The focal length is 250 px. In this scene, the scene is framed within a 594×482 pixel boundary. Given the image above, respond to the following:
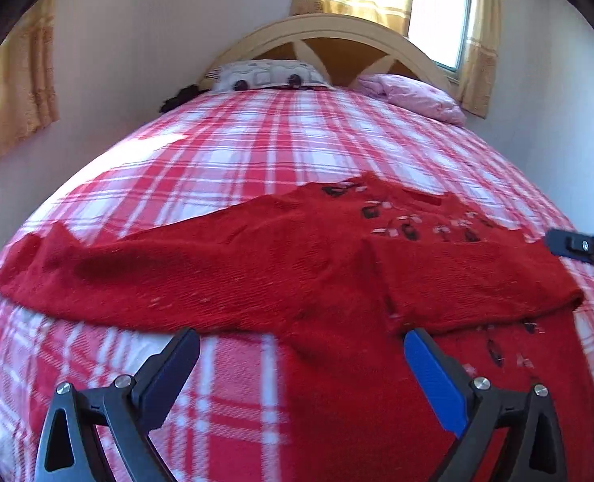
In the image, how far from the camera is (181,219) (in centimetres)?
25.1

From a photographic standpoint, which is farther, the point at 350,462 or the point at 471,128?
the point at 471,128

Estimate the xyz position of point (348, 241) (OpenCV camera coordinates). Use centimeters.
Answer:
(4.8, 0.0, 23.1)

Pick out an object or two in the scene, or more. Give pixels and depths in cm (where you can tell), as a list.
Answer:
- pink pillow [411, 93]: 100.4 cm
- patterned pillow [267, 73]: 99.8 cm
- bed [258, 153]: 39.0 cm
- red knit sweater [298, 262]: 20.7 cm
- headboard [331, 41]

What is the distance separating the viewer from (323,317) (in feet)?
0.552

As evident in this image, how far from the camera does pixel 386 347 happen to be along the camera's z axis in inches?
5.96

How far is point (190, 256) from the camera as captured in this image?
0.200m

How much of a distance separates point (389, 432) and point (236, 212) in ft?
0.800

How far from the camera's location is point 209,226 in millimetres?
244

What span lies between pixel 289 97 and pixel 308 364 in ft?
3.180

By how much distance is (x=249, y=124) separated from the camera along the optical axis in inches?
21.03

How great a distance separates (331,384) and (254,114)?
0.672 m

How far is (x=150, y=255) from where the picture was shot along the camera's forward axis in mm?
188

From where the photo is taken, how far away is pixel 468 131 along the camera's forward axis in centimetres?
107.6

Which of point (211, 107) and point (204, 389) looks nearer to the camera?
point (204, 389)

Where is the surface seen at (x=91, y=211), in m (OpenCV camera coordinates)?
(-0.279, -0.046, 0.250)

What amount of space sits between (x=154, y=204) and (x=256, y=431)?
0.270m

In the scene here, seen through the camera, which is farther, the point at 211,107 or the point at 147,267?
the point at 211,107
